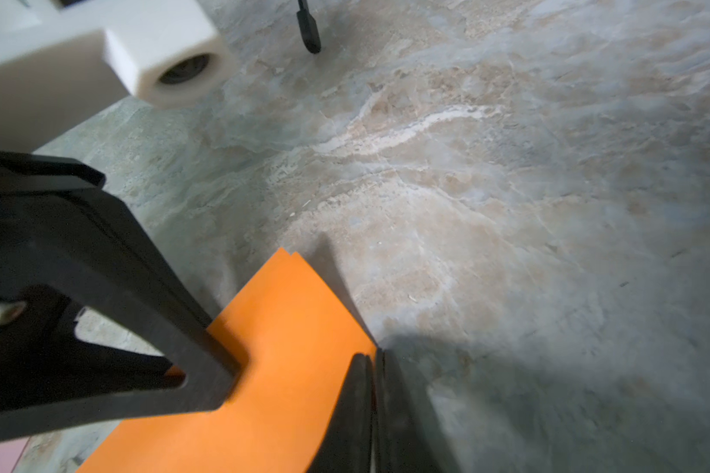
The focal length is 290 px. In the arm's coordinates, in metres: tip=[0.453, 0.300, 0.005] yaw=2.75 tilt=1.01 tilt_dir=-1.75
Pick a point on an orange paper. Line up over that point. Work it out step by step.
Orange paper: pixel (287, 328)
Spot straight below the gripper: (369, 376)
Offset right in the image ≈ -0.033 m
Offset up in the image ≈ 0.014 m
Image right, in the arm's axes = (cos(yaw), sin(yaw)) = (cos(2.75), sin(2.75)) = (-0.924, 0.382)
Image up, in the arm's axes = (-sin(yaw), cos(yaw)) = (-0.382, -0.924)
Move = offset right × image right + offset up × image up = -0.033 × (-0.924, 0.382) + 0.014 × (-0.382, -0.924) = (0.025, -0.026) m
New position = tip + move = (0.453, 0.300) + (0.025, -0.026) = (0.478, 0.274) m
Length of the move = √(0.025² + (-0.026)²) = 0.036 m
Lined up before moving (within 0.02 m)? 0.036 ≥ 0.02, so no
